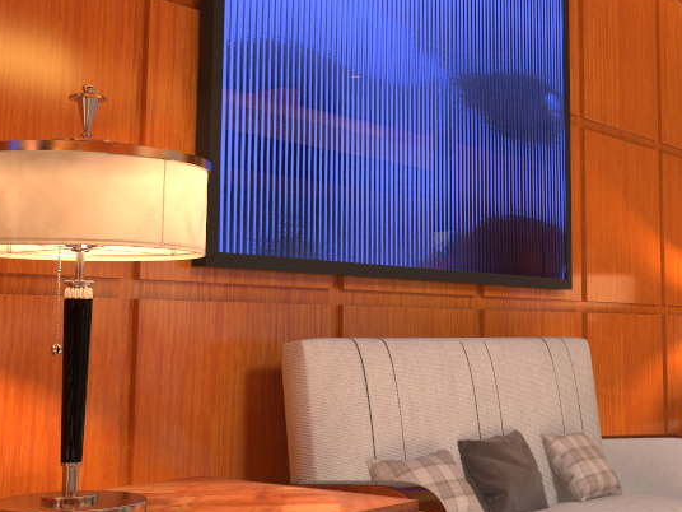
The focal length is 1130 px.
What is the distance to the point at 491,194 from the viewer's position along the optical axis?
415 cm

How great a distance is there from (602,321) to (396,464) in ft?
6.62

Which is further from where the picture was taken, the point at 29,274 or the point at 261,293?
the point at 261,293

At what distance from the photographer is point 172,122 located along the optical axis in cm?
306

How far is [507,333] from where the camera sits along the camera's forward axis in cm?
429

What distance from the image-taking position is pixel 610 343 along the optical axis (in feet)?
16.2

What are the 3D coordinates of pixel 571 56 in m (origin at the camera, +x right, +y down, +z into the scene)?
(1.00, -0.86, 4.77)

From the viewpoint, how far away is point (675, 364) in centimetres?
543

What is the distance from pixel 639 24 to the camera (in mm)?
5294

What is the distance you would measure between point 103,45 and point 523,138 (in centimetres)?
195

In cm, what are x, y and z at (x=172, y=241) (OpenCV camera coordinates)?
(-29, -3, 199)

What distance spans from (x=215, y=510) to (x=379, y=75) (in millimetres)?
1772

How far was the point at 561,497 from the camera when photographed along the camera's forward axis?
3.86 metres

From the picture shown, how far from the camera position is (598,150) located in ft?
16.1

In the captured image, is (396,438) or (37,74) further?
(396,438)

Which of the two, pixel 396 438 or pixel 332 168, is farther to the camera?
pixel 332 168

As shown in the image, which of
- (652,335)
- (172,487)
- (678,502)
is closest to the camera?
(172,487)

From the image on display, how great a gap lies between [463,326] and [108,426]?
156 cm

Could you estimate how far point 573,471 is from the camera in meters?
3.75

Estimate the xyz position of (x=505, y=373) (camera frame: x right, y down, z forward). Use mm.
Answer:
(549, 392, 3751)

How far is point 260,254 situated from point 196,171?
3.84 feet

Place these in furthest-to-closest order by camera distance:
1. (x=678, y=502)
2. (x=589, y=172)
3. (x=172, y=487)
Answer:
(x=589, y=172) → (x=678, y=502) → (x=172, y=487)

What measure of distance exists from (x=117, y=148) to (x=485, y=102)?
2422 mm
